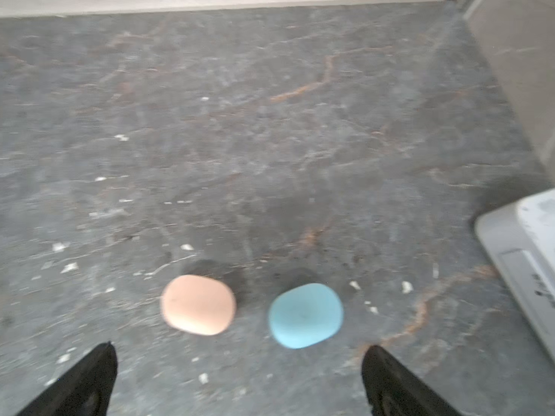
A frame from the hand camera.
For the fingers to line up with the peach case at 198,305, the hand should shift 0.037 m left.
The left/right displacement of the light blue oval case at 304,315 relative to the tool tip is 0.048 m right.
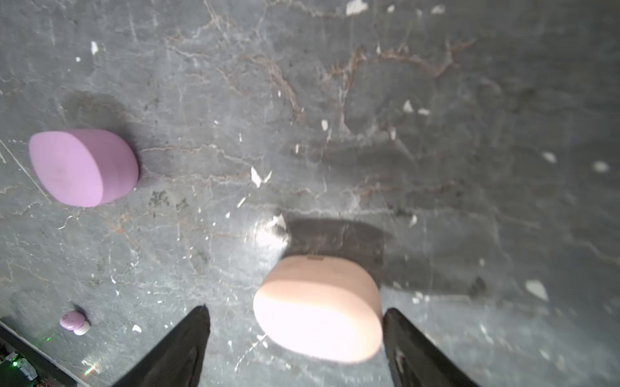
For the fingers to line up with the peach case at 319,308, the hand should shift 0.008 m right.
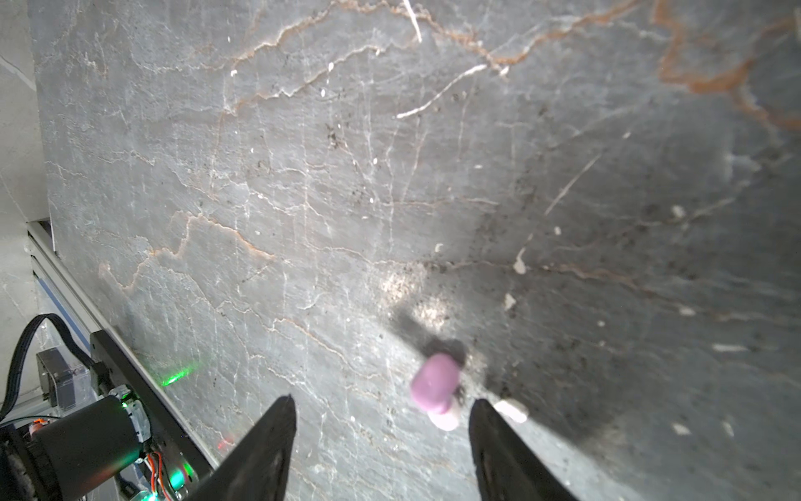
For the fingers to line up with the loose lilac earbud at 436,384, the hand should shift 0.019 m right.
